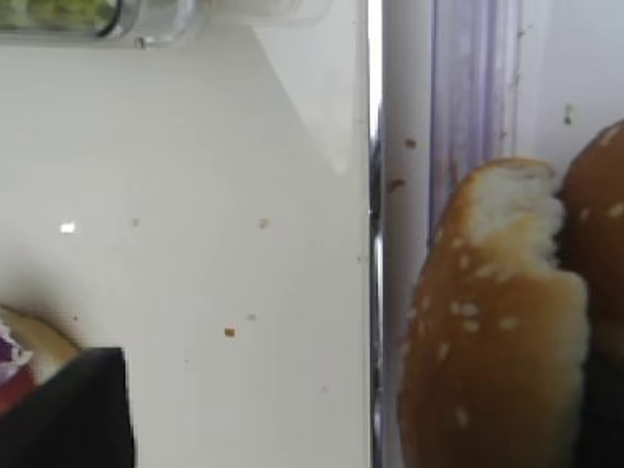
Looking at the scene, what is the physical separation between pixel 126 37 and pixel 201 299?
0.091 meters

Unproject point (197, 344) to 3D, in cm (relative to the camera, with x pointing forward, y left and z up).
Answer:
(22.7, 3.3, -3.1)

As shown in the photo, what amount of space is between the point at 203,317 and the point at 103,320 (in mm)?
32

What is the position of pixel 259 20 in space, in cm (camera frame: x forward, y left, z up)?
(19.4, 1.3, 5.3)

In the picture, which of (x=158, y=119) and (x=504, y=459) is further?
(x=158, y=119)

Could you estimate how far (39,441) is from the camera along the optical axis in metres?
0.092

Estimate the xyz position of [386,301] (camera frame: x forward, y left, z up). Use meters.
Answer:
(0.206, -0.020, -0.018)

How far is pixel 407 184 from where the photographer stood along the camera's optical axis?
195 mm

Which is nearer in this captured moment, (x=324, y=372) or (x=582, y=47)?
(x=582, y=47)

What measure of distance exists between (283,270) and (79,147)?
2.63 inches

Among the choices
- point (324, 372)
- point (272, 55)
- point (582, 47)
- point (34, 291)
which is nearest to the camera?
point (582, 47)

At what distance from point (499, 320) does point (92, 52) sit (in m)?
0.149

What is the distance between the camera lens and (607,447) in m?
0.098

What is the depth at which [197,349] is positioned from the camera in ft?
0.748

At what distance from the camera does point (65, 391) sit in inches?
4.06

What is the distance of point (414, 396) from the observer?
0.112 meters

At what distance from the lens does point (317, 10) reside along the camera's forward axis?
18.8cm

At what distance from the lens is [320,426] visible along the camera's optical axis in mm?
223

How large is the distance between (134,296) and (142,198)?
30 millimetres

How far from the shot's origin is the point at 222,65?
20.0 centimetres

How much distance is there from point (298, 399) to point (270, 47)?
9.7 cm

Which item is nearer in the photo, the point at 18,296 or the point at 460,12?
the point at 460,12

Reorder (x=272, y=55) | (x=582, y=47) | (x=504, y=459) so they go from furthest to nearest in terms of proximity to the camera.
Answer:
(x=272, y=55) > (x=582, y=47) > (x=504, y=459)
